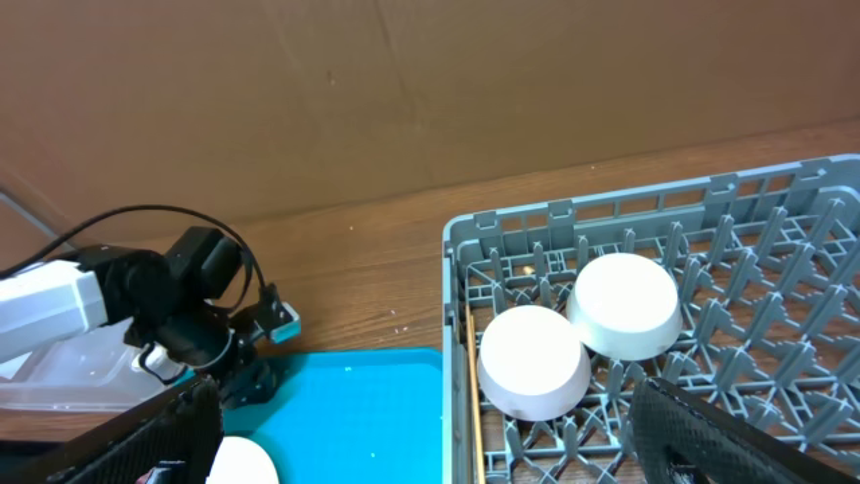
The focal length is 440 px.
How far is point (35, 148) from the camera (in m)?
0.767
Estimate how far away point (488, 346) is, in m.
0.445
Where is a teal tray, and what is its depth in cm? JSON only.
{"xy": [347, 425], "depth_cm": 52.6}
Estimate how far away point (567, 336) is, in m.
0.432
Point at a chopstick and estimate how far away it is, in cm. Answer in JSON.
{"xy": [470, 320], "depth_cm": 56.0}
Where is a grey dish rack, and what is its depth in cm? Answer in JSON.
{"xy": [750, 230], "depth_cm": 54.7}
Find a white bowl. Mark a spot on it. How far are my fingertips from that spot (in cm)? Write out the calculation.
Where the fingertips would meet: pixel (425, 400), depth ≈ 9.5 cm
White bowl: pixel (532, 358), depth ≈ 42.4 cm
Ahead = object depth - fingertip depth = 42.4 - 9.5 = 32.9 cm
Right of the fingertips ≈ 10.4 cm
Down from the fingertips ≈ 8.0 cm
Total distance = √(ahead² + right² + down²) = √(32.9² + 10.4² + 8.0²) = 35.4 cm
